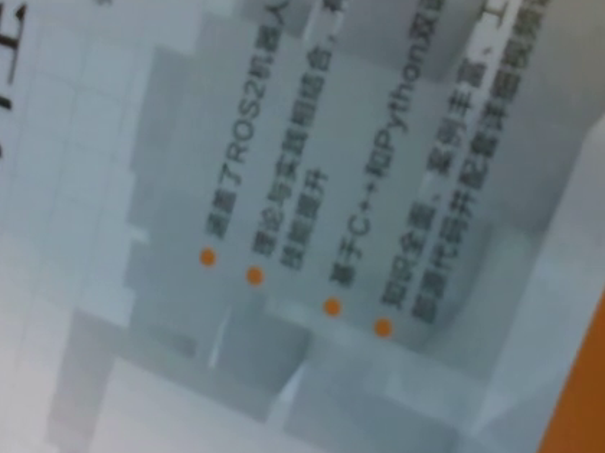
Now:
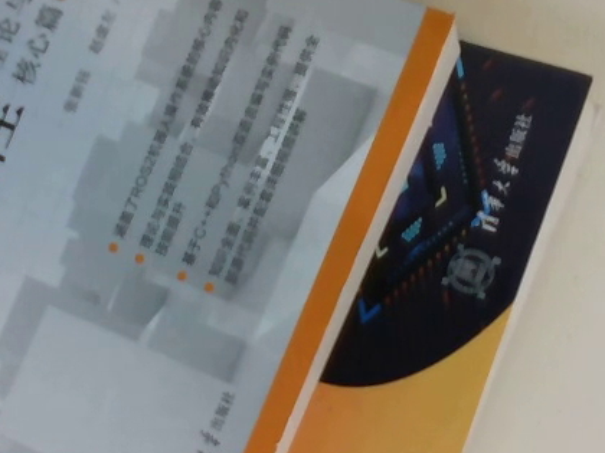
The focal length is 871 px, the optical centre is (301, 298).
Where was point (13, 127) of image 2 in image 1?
[15, 43]
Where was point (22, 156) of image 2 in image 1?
[37, 96]
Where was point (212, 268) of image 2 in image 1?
[387, 292]
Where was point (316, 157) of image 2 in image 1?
[592, 51]
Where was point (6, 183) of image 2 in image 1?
[20, 147]
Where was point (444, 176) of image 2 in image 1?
out of view
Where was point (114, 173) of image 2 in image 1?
[193, 118]
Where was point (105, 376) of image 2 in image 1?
out of view
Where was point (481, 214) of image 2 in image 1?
out of view
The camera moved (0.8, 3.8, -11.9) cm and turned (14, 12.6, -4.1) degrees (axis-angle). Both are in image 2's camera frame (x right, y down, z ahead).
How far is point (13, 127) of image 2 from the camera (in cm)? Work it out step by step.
Match in image 1: (15, 43)
Lens distortion: small
Without the rotation = (15, 43) rotated by (-14, -12.6, 4.1) degrees = (-186, 222)
Parallax in x = -186 − 13 = -199 px
Pixels from centre = -186 − 301 = -487 px
Depth = (focal length × move right − pixels from centre × move ahead) / parallax = (871 × 0.8 − (-487) × (-11.9)) / (-199) = (696.8 − 5795.3) / (-199) = -5098.5 / (-199) = 25.6 cm
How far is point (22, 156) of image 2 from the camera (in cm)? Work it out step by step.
Match in image 1: (37, 96)
Lens distortion: small
Without the rotation = (37, 96) rotated by (-14, -12.6, 4.1) degrees = (-170, 278)
Parallax in x = -170 − 22 = -192 px
Pixels from centre = -170 − 301 = -471 px
Depth = (focal length × move right − pixels from centre × move ahead) / parallax = (871 × 0.8 − (-471) × (-11.9)) / (-192) = (696.8 − 5604.9) / (-192) = -4908.1 / (-192) = 25.6 cm
